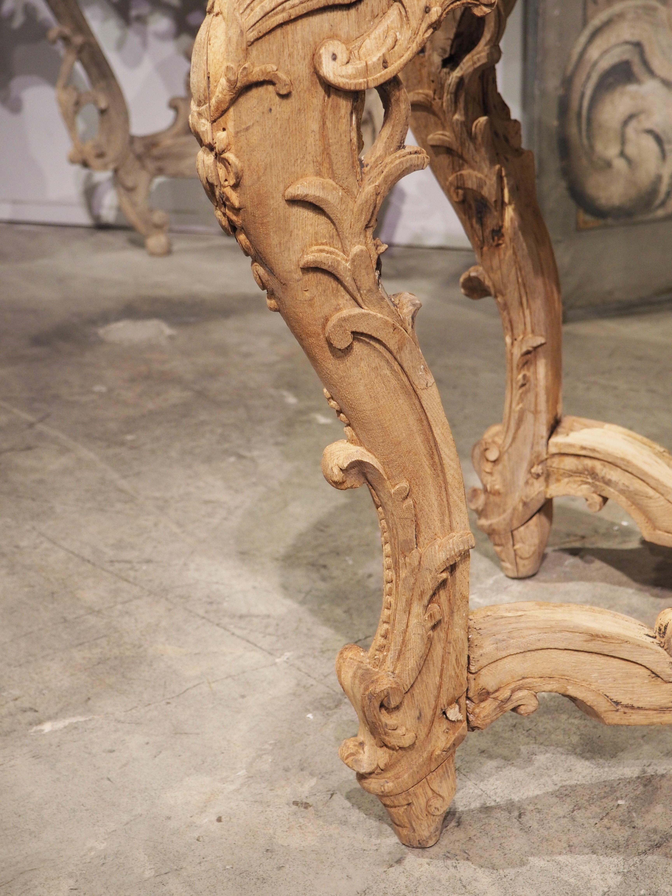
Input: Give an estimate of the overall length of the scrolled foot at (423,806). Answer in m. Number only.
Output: 0.09
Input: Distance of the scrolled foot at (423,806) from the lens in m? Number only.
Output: 1.26
